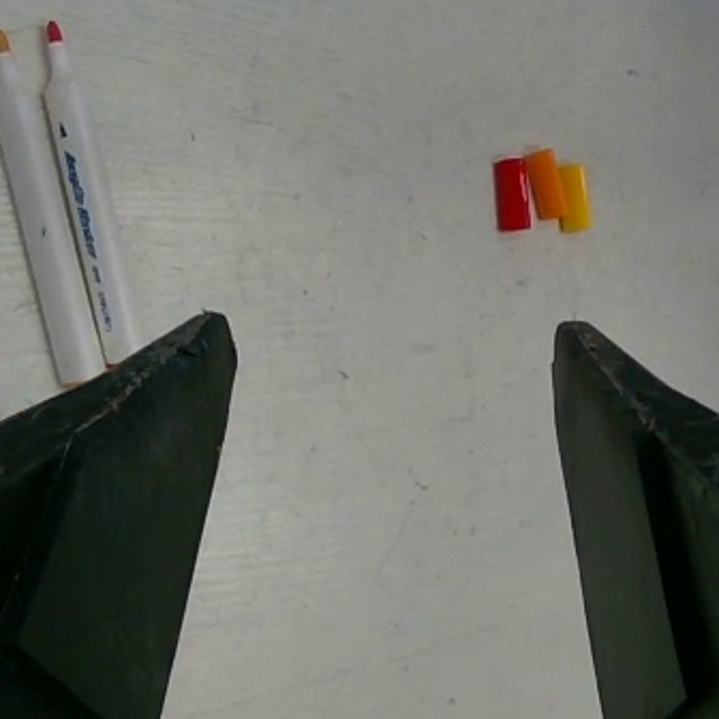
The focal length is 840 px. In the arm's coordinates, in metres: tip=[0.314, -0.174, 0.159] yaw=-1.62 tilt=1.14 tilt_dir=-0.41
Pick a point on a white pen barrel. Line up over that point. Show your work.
White pen barrel: pixel (22, 133)
Where the gripper would land: (120, 342)
Gap right in the picture ~ -0.034 m
Gap up in the picture ~ 0.060 m
Picture right, in the arm's axes = (cos(yaw), sin(yaw)) = (cos(-1.62), sin(-1.62)) = (-0.049, -0.999)
Picture up, in the arm's axes = (-sin(yaw), cos(yaw)) = (0.999, -0.049)
Move = gap right * picture right + gap up * picture up = -0.034 * (-0.049, -0.999) + 0.060 * (0.999, -0.049) = (0.062, 0.031) m
New position = tip + move = (0.314, -0.174) + (0.062, 0.031) = (0.376, -0.143) m
Length of the move = sqrt(0.062**2 + 0.031**2) = 0.069 m
Already lined up (within 0.02 m)? 0.069 >= 0.02, so no
